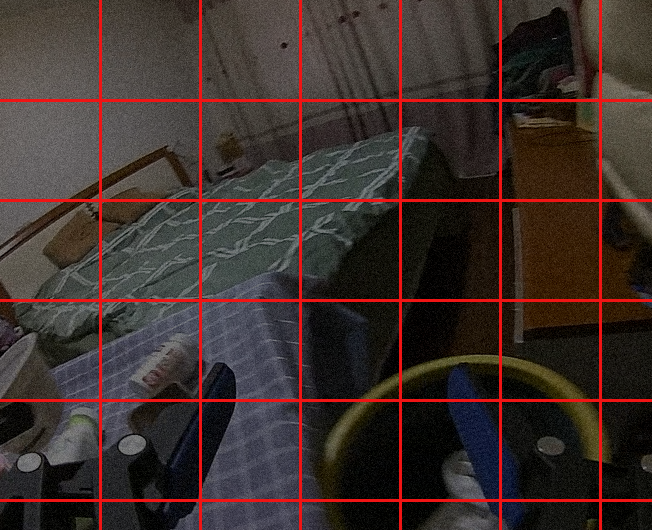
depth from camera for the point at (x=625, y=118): From the lens, the point at (x=625, y=118) is about 22.9 cm away.
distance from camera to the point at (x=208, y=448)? In camera coordinates, the point at (x=208, y=448) has a depth of 9.0 cm.
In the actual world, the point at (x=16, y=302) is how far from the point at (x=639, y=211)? As the crow flies, the point at (x=16, y=302) to the point at (x=639, y=211) is 272.9 cm.
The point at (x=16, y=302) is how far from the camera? The distance from the camera to the point at (x=16, y=302) is 179.2 cm.
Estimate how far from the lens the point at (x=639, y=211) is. The camera depth at the point at (x=639, y=211) is 25.4 cm.
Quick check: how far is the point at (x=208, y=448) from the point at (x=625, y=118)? The vector from the point at (x=208, y=448) to the point at (x=625, y=118) has a length of 36.1 cm.
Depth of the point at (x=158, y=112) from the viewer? Looking through the camera, the point at (x=158, y=112) is about 292.3 cm away.
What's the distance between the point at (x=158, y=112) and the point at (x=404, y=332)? The estimated distance from the point at (x=404, y=332) to the point at (x=158, y=112) is 279.0 cm.
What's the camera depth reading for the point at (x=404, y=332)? The camera sees the point at (x=404, y=332) at a depth of 156.9 cm.
